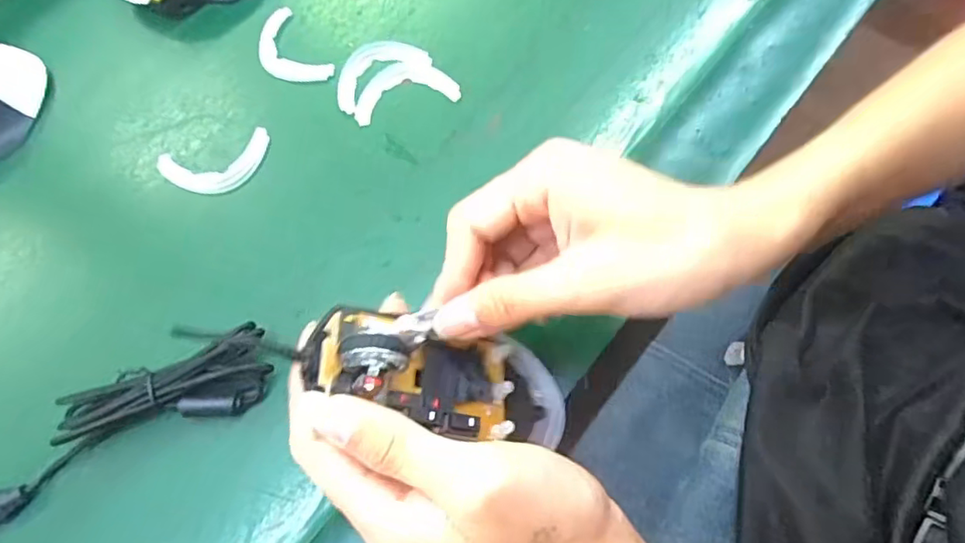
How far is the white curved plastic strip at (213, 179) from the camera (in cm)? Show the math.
Edge pixels: (157, 171), (270, 138)
Real span ≈ 6.8 cm
Span in the image = √((270 − 157)² + (171 − 138)²) = 118 px
Focal length ≈ 600 px
Distance = focal length × real span / span in the image = 600 × 6.8 / 118 = 34.6 cm
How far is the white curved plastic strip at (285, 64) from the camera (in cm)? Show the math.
Edge pixels: (272, 13), (325, 81)
Real span ≈ 5.5 cm
Span in the image = √((325 − 272)² + (81 − 13)²) = 86 px
Distance = focal length × real span / span in the image = 600 × 5.5 / 86 = 38.4 cm
